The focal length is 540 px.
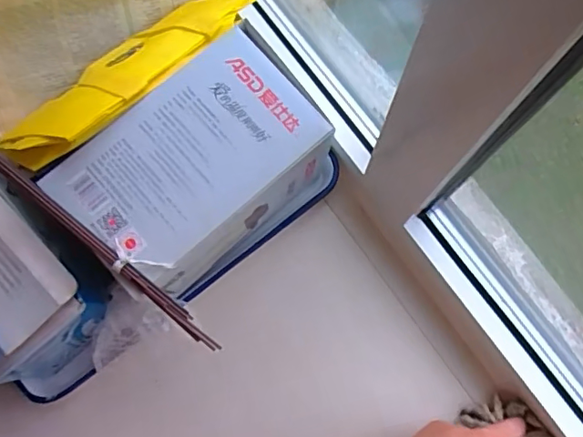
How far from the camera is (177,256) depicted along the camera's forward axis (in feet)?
1.515

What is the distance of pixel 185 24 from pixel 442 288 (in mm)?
426

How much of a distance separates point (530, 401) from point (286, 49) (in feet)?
1.528

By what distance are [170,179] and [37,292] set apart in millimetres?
155

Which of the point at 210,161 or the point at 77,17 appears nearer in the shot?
the point at 210,161

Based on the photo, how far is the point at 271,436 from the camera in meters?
0.588

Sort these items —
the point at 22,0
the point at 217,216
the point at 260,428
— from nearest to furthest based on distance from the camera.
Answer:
the point at 217,216 < the point at 22,0 < the point at 260,428

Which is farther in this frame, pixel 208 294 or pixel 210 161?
pixel 208 294

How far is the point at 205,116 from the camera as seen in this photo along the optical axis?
1.595 feet

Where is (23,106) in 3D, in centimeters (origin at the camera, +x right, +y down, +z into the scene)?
(-28.8, -12.0, 57.5)

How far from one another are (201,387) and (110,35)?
41.0cm

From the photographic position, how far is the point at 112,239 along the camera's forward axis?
460mm

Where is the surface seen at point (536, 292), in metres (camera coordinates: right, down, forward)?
(0.289, 0.088, 0.635)

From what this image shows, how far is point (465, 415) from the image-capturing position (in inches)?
22.74

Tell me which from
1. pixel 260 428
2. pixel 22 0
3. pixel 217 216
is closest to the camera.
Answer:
pixel 217 216

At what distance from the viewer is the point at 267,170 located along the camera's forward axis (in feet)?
1.555

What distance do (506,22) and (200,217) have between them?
0.928 feet

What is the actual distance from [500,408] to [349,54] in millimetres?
461

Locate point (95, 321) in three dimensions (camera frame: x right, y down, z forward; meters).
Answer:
(-0.203, 0.107, 0.554)

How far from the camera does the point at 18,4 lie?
52.6 cm

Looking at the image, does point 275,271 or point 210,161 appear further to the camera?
point 275,271

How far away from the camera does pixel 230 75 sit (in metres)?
0.490

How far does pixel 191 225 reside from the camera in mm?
469
